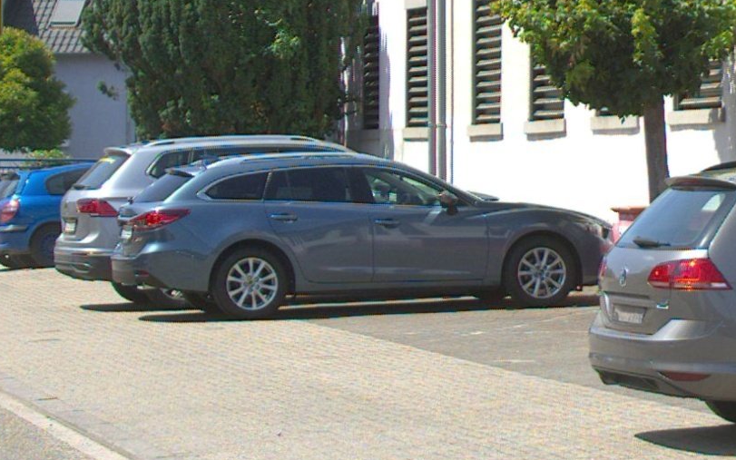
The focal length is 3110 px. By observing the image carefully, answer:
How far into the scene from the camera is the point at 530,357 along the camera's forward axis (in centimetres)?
2225

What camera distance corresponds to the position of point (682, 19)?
2779 cm

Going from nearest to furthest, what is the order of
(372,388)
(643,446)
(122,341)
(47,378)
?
(643,446)
(372,388)
(47,378)
(122,341)

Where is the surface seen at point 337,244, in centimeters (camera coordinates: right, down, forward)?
(-28, 13, 2837)

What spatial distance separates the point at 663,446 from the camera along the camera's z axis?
1594cm

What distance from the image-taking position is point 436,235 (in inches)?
1126

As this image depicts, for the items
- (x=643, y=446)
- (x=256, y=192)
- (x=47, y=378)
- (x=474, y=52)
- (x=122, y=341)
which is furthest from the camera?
(x=474, y=52)

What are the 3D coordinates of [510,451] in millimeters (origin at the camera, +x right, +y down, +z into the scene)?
(725, 1117, 15815)

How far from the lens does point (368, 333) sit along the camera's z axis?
25357 mm

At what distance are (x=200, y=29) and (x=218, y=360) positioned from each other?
18775 mm

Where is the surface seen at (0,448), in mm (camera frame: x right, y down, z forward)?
(-1959, 1158, 16742)

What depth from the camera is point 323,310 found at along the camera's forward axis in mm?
28495

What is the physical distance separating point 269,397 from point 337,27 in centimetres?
2304

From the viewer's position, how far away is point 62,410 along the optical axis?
63.0ft

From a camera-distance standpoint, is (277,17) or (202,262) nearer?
(202,262)

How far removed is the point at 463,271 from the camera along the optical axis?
28.7 metres

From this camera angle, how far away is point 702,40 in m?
28.1

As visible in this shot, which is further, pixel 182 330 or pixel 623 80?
pixel 623 80

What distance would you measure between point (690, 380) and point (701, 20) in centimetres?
1287

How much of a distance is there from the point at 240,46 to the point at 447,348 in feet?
59.4

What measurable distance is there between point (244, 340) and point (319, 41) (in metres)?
16.7

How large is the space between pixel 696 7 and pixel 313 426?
37.7ft
